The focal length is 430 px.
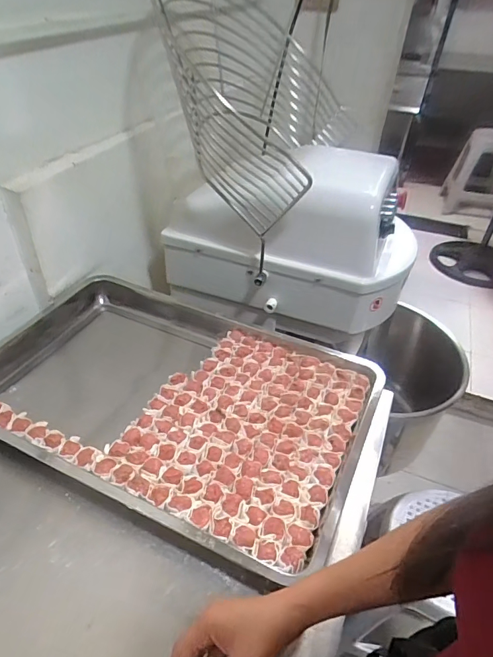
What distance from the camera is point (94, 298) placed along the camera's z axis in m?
0.856

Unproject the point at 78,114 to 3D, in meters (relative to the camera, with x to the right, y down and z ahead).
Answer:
(-0.305, -0.382, 0.806)

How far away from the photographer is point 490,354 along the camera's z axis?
179.9cm

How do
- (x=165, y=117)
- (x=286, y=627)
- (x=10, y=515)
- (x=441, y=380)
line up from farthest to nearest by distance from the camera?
(x=441, y=380)
(x=165, y=117)
(x=10, y=515)
(x=286, y=627)

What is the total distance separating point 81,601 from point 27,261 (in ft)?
1.847

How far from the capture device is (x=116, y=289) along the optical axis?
84.7 cm

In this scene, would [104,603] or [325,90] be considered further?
[325,90]

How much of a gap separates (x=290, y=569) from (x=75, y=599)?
239mm

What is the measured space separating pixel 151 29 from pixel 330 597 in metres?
0.961

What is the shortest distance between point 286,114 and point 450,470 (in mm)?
1403

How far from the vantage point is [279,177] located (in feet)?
2.543

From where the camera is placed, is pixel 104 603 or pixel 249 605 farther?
pixel 104 603

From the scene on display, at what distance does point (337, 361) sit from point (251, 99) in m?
0.714

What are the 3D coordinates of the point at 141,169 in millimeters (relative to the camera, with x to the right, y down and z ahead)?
(-230, -344, 968)

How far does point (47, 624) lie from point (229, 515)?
0.734 feet

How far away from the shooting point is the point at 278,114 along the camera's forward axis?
44.56 inches

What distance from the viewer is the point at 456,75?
239.8 cm

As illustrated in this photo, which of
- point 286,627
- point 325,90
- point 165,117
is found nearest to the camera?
point 286,627

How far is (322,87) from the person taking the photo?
1.066 metres

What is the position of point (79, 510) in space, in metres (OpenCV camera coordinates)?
(-0.213, 0.233, 0.519)

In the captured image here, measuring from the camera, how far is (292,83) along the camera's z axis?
110.3 cm

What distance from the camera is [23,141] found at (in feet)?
2.394

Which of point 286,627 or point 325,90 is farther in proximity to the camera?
point 325,90
